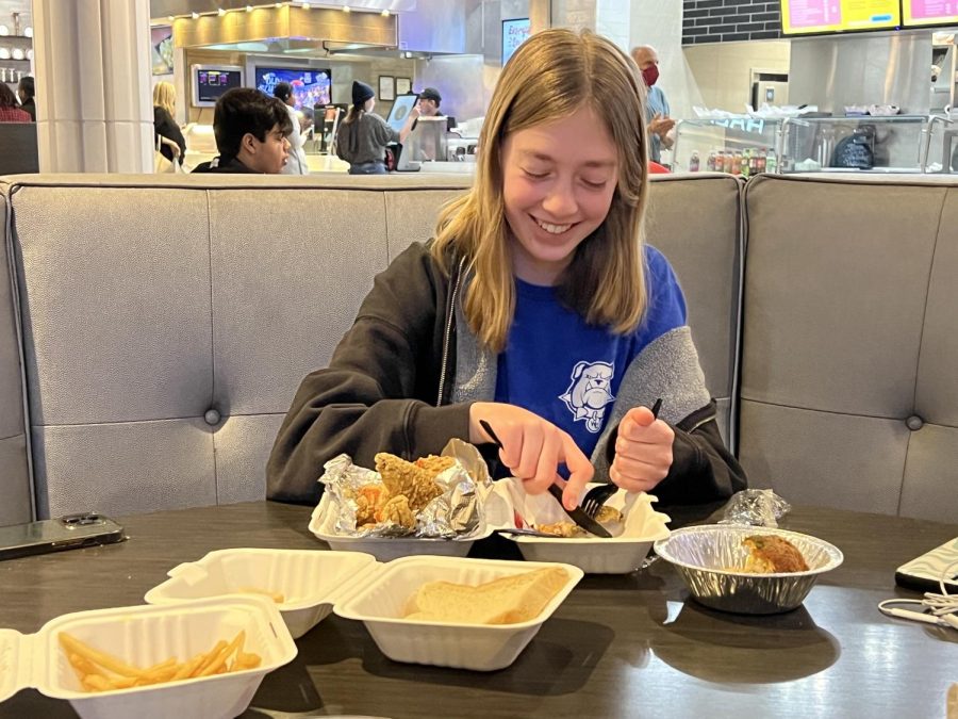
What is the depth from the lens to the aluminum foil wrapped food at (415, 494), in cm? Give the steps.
Opposite edges: (321, 483), (492, 483)
Real size parallel to the image plane ≈ 16.0 cm
Apparent size = 492 - 321 = 171 px
Focal length ≈ 1110 px
Distance from the camera = focal length * real size / apparent size = 1110 * 16.0 / 171 = 103.9 cm
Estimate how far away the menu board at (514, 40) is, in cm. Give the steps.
Opposite edges: (503, 19), (503, 66)
Real size parallel to the image plane ≈ 35.0 cm
Apparent size = 66 - 19 = 47 px
Distance from the camera = focal length * real size / apparent size = 1110 * 35.0 / 47 = 826.6 cm
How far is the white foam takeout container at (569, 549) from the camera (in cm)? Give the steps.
Opposite edges: (524, 559), (669, 517)
Real size parallel to the image plane ≈ 13.6 cm
Apparent size = sqrt((669 - 524)^2 + (559 - 517)^2) = 151 px
Distance from the camera = focal length * real size / apparent size = 1110 * 13.6 / 151 = 100.0 cm
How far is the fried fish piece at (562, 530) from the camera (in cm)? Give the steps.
Opposite edges: (538, 532), (586, 532)
Real size parallel to the image plane ≈ 4.7 cm
Apparent size = 586 - 538 = 48 px
Distance from the camera = focal length * real size / apparent size = 1110 * 4.7 / 48 = 108.7 cm
